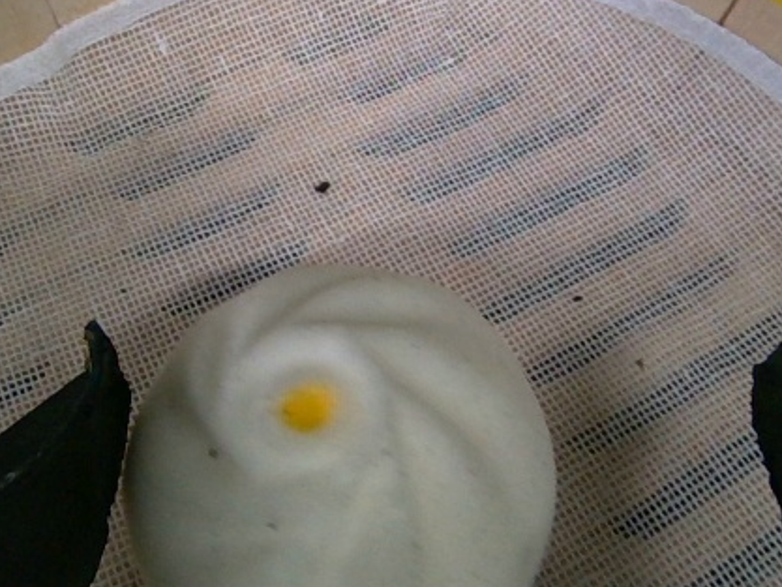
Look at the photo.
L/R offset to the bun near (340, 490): 12 millimeters to the left.
